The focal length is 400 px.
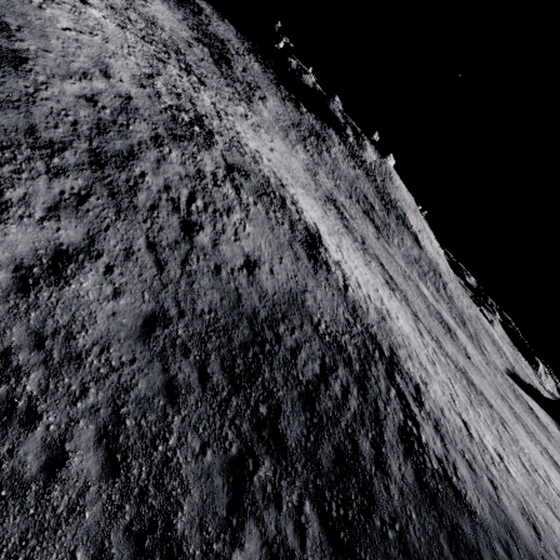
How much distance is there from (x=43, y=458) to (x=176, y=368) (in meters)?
3.70

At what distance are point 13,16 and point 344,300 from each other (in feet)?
61.5

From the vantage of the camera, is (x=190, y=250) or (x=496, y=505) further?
(x=496, y=505)

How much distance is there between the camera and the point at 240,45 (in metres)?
69.2

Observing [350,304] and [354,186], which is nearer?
[350,304]

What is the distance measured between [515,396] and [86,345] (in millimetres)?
63113

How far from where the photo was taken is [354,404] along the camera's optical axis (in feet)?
48.7

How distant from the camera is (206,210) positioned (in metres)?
15.9

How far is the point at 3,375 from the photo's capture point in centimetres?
671

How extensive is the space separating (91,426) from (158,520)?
2.09 meters

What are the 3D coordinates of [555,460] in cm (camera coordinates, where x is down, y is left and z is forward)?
(1852, -2811, 4587)

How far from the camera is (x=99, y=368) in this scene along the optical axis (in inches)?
323

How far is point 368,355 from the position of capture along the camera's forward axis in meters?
18.7

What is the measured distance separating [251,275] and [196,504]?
28.5 ft

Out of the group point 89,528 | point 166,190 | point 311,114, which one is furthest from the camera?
point 311,114

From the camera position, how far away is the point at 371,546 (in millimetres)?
10950

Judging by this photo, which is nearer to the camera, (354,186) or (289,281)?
(289,281)

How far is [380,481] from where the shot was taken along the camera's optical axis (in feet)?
42.7

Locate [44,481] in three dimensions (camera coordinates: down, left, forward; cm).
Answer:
(330, 387, 631)

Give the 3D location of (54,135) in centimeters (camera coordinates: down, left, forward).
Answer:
(-445, 695, 1141)

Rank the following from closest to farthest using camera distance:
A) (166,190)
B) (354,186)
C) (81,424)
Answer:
(81,424) < (166,190) < (354,186)

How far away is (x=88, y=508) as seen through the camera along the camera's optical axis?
6.58 meters

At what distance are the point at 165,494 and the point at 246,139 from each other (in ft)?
93.6
